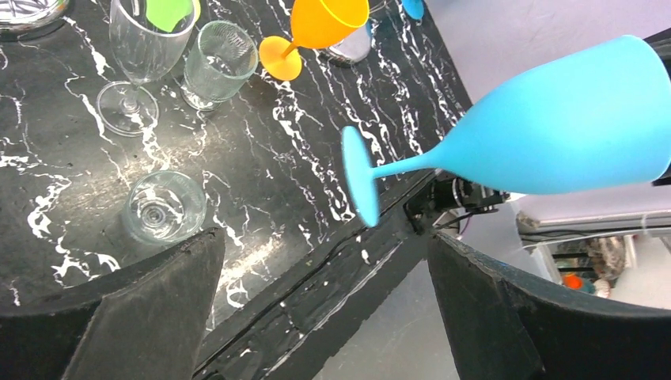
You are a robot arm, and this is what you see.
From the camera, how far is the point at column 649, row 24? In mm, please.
Approx. 590 millimetres
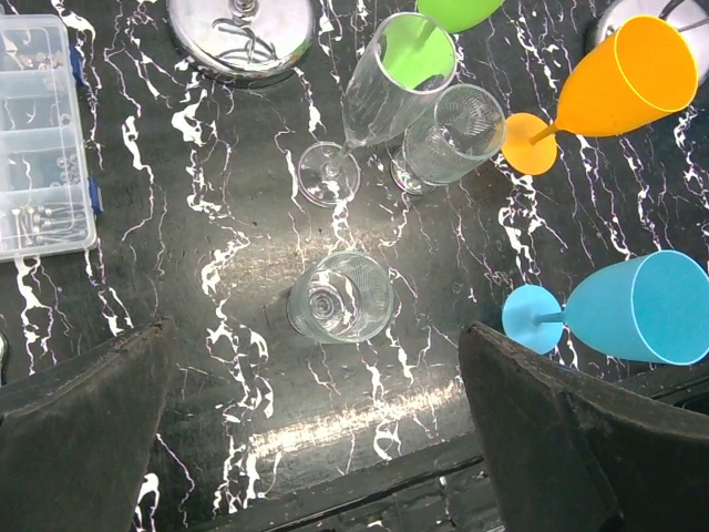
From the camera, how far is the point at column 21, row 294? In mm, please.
Approx. 383 millimetres
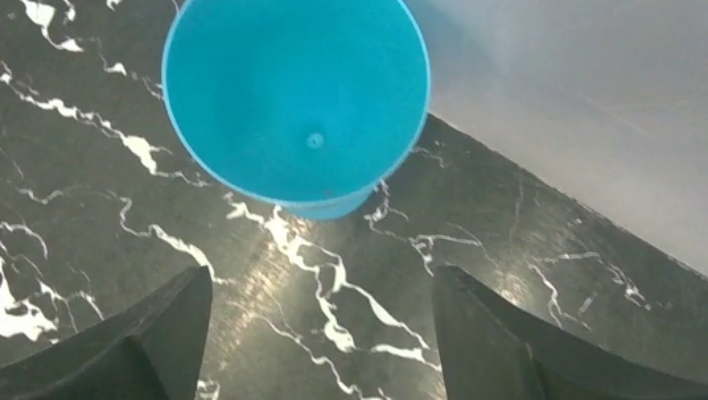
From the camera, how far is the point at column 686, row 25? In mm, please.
Approx. 153 millimetres
